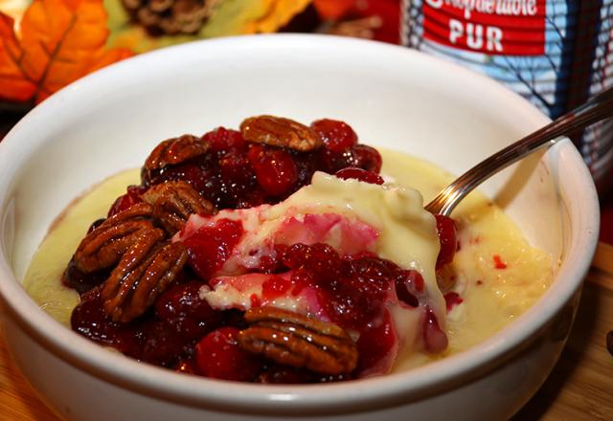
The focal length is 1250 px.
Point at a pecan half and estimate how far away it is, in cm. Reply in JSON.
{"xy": [298, 341], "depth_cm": 31.5}
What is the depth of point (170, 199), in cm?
36.8
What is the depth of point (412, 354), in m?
0.34
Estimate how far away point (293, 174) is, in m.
0.38
